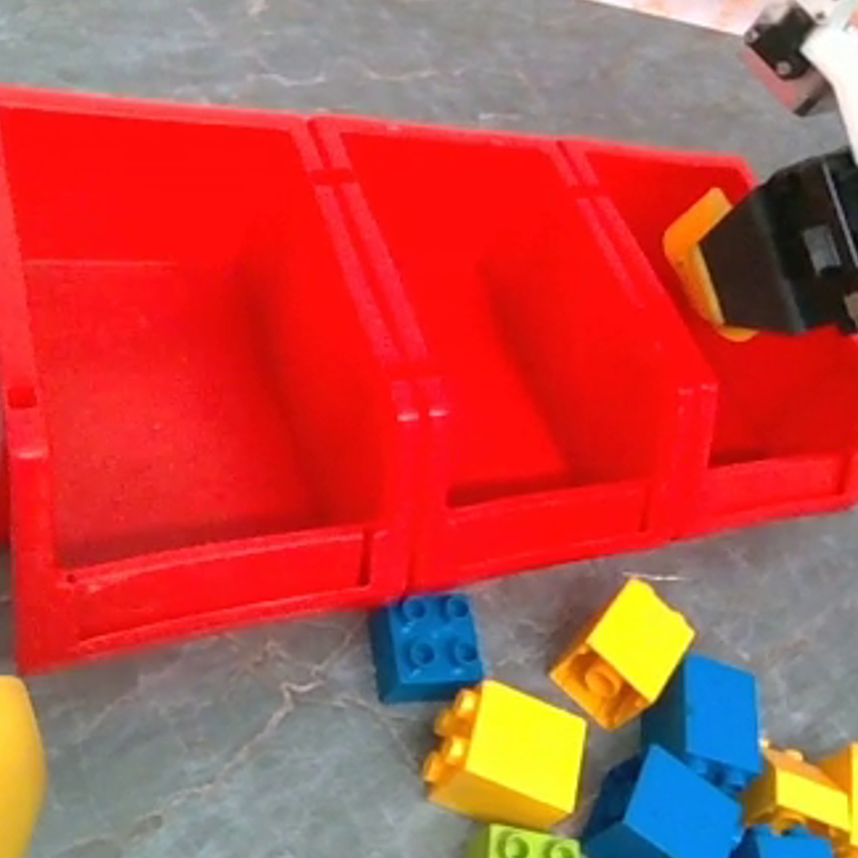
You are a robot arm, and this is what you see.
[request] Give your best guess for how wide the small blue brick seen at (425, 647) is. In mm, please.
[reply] About 35 mm.
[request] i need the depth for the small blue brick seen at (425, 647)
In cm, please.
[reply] That's 35 cm.
